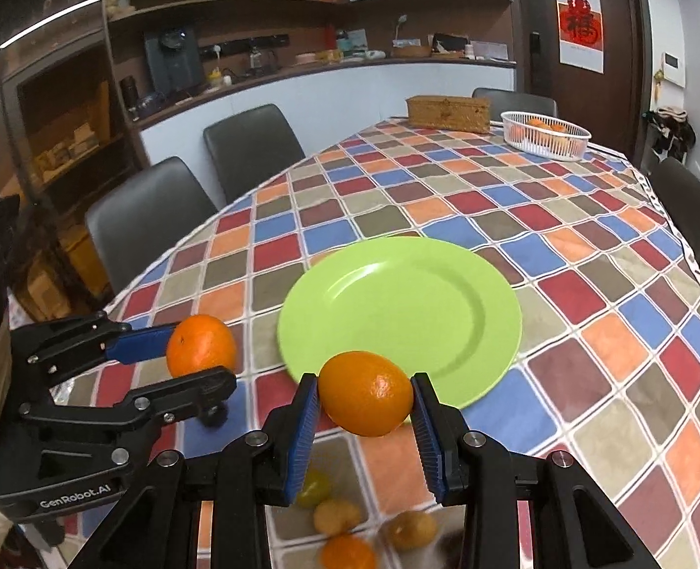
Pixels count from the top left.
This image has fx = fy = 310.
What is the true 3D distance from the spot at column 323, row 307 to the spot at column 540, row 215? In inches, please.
13.7

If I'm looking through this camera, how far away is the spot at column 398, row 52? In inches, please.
62.8

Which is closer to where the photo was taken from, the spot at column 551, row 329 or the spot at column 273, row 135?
spot at column 551, row 329

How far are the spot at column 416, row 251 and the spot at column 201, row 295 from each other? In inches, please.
10.6

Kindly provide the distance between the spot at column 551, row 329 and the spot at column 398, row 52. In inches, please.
82.7

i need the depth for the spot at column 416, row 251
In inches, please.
12.9

